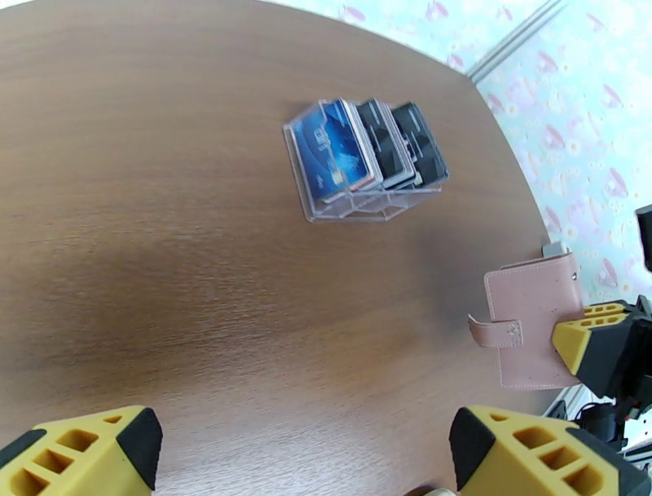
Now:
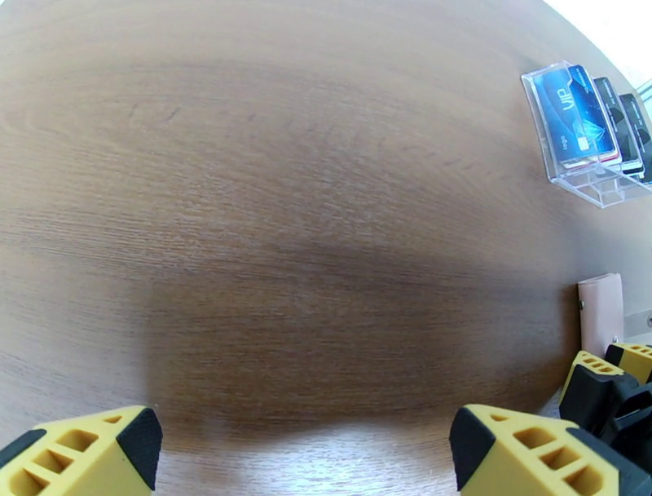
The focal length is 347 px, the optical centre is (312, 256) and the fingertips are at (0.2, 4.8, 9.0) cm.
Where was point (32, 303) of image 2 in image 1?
out of view
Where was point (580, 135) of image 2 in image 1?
[334, 171]
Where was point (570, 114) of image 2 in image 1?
[325, 153]
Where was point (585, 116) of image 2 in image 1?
[340, 149]
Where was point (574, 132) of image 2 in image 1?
[328, 169]
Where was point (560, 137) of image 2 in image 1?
[316, 178]
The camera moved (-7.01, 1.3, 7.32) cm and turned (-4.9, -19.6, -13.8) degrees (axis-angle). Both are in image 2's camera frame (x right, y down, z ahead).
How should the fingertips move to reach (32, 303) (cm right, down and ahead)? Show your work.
In image 1: out of view, so can't triangulate
Estimated depth ≈ 11.8 cm
Right of the camera ≈ -13.2 cm
Down from the camera ≈ 2.2 cm
Offset = (right, down, depth) - fingertips = (-13.2, 2.2, 11.8) - (0.2, 4.8, 9.0) = (-13.4, -2.6, 2.8) cm
Would the fingertips close on that exact spot? no
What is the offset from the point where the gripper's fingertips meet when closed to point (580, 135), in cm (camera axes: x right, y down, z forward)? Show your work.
In image 1: (334, 171)
Lens distortion: too large to triangulate
Estimated depth ≈ 18.0 cm
Right of the camera ≈ 20.1 cm
Down from the camera ≈ -9.0 cm
Offset = (right, down, depth) - fingertips = (20.1, -9.0, 18.0) - (0.2, 4.8, 9.0) = (19.9, -13.8, 9.0) cm
Would the fingertips close on that exact spot? no
